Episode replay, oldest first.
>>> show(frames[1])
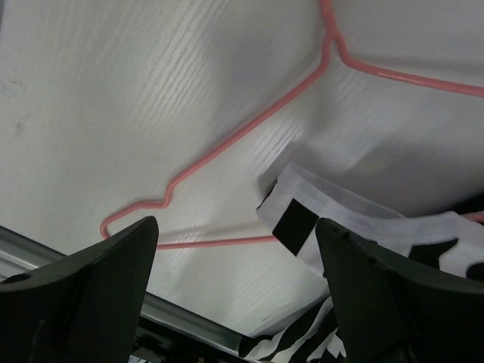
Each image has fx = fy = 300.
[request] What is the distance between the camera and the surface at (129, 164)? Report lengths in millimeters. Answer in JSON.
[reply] {"estimate_mm": 202}
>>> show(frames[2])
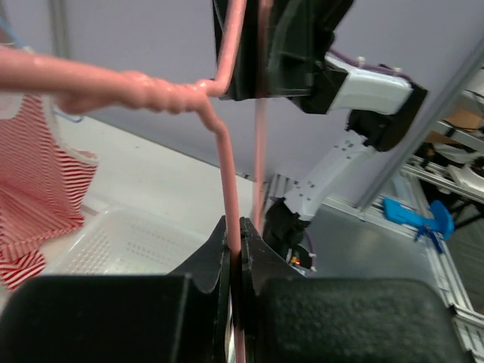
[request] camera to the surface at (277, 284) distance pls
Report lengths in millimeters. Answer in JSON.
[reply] {"estimate_mm": 34}
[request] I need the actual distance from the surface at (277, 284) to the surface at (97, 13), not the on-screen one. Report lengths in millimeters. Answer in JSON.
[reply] {"estimate_mm": 976}
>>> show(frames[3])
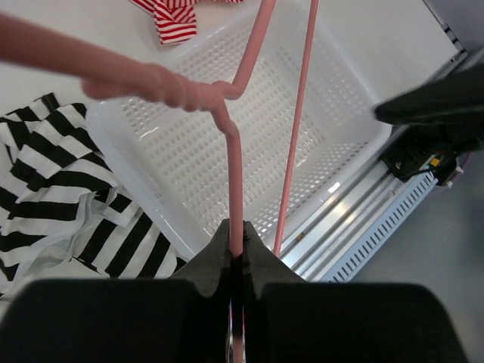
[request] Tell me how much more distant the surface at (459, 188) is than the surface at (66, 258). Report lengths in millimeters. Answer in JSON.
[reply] {"estimate_mm": 227}
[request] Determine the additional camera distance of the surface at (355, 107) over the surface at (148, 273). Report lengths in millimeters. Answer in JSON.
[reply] {"estimate_mm": 83}
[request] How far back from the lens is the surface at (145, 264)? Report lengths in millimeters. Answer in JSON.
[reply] {"estimate_mm": 374}
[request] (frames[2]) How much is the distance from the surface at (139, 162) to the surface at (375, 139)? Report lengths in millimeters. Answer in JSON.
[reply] {"estimate_mm": 592}
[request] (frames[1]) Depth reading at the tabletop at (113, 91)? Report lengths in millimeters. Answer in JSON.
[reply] {"estimate_mm": 173}
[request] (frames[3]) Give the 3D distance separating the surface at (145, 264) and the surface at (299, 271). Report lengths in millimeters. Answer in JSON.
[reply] {"estimate_mm": 238}
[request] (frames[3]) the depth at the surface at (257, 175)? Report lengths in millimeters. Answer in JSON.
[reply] {"estimate_mm": 474}
